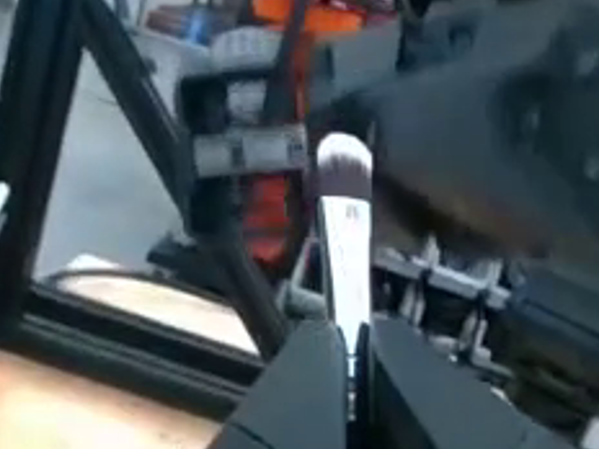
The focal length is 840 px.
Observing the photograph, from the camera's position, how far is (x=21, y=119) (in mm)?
477

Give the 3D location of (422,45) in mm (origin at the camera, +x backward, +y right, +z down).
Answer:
(-218, 32, -47)

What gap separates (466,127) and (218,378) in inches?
15.41

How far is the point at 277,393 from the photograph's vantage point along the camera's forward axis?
8.0 centimetres

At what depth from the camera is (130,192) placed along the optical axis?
127.97 inches

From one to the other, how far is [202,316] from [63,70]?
0.722ft

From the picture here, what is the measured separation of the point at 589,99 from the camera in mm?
194

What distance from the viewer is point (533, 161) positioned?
0.191 metres

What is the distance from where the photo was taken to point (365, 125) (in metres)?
0.172

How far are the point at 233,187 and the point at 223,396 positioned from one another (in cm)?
28.3

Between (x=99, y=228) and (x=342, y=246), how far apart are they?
9.151 feet

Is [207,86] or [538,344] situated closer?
[207,86]

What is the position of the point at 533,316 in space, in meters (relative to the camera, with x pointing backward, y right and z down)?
(-0.502, 0.138, 0.054)

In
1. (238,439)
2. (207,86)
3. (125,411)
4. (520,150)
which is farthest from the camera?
(125,411)

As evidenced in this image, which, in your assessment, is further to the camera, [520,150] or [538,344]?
[538,344]

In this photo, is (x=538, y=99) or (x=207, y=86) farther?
(x=207, y=86)

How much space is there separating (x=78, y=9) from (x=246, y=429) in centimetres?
43.1

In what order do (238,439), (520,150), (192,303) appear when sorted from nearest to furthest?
(238,439), (520,150), (192,303)

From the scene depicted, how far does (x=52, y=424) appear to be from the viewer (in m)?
0.466

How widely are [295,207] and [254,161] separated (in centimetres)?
1.9

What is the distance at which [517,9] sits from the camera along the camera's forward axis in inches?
8.07

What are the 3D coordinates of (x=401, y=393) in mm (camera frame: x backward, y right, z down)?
(-82, 10, 16)

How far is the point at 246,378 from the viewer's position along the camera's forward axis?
0.549 metres
